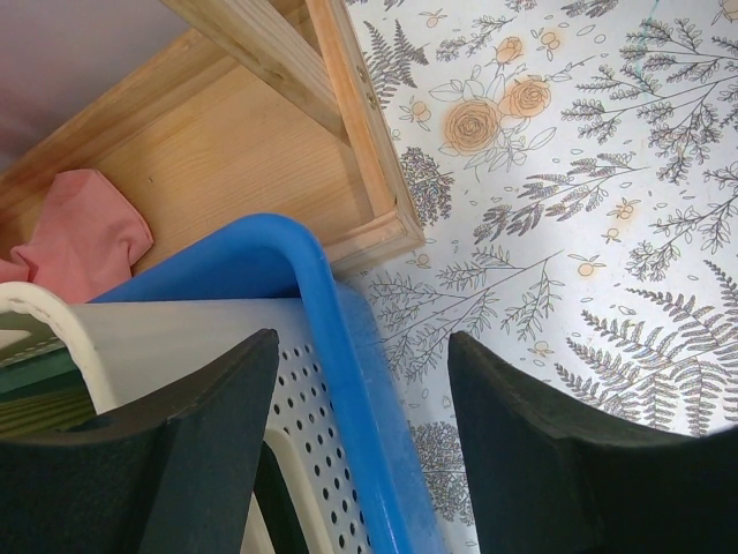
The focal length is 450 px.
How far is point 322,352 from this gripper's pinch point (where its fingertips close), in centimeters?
6.6

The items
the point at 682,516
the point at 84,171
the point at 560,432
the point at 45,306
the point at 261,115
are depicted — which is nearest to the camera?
the point at 682,516

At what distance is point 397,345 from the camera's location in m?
0.331

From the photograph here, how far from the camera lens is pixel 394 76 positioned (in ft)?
1.139

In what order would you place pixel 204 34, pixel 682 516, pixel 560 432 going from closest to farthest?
pixel 682 516 → pixel 560 432 → pixel 204 34

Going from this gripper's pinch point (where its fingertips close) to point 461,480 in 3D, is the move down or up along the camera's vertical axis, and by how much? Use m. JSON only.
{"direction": "down", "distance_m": 0.116}

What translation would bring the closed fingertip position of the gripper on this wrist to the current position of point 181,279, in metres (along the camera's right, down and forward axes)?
(-0.106, -0.020, 0.108)

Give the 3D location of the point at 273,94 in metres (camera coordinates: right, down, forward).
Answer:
(-0.085, -0.164, 0.388)

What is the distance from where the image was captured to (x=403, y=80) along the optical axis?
0.344m

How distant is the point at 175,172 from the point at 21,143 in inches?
7.39

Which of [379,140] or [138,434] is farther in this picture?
[379,140]

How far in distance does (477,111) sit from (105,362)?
28.5 centimetres

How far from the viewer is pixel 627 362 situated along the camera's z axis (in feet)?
0.885

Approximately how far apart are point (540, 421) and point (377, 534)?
5.75 inches

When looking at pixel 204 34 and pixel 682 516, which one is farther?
pixel 204 34

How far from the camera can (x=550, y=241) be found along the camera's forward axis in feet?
0.961

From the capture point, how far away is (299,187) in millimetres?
370

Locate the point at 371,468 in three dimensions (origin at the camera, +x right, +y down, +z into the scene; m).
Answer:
(0.000, 0.082, 0.197)

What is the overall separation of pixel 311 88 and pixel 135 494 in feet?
0.838

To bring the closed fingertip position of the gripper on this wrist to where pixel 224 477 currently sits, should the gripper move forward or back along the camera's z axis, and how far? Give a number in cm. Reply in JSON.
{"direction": "back", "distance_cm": 5.1}

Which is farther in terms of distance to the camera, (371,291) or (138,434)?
(371,291)

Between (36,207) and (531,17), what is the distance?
0.535 metres

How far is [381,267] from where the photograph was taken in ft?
1.116

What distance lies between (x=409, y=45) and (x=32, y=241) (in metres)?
0.447

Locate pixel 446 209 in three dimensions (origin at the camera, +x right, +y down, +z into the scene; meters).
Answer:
(0.054, -0.053, 0.323)

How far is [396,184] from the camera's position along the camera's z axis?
0.304 meters

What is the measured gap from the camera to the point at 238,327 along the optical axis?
0.197 m
